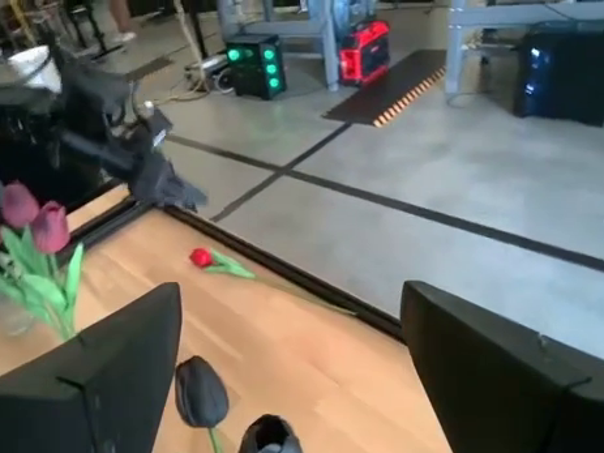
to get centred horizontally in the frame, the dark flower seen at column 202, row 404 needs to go right.
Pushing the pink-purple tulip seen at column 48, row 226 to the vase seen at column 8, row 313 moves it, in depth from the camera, farther
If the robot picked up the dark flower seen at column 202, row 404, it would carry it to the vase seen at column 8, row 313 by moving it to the left in the frame.
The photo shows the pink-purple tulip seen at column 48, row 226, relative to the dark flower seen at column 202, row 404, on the left.
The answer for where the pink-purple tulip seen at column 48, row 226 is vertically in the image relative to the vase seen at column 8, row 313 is up.
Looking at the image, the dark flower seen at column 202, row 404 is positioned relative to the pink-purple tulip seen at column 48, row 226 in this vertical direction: down.
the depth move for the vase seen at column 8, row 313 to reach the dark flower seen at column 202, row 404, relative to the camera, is closer
